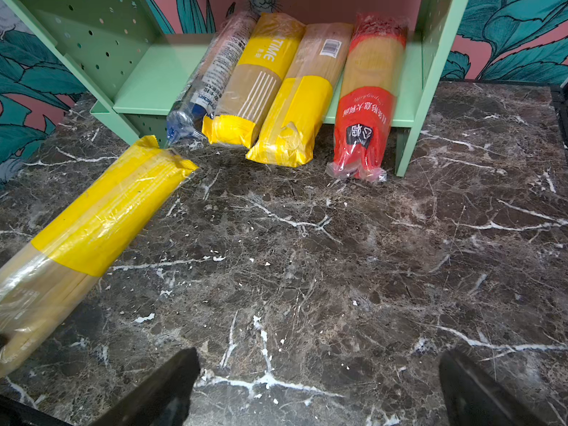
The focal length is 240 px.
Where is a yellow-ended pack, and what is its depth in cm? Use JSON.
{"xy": [292, 123], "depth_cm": 29.1}
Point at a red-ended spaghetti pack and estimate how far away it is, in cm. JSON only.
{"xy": [379, 41], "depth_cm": 34.3}
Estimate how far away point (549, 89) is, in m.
0.486
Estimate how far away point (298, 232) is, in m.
0.411
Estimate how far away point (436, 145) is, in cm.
46.0
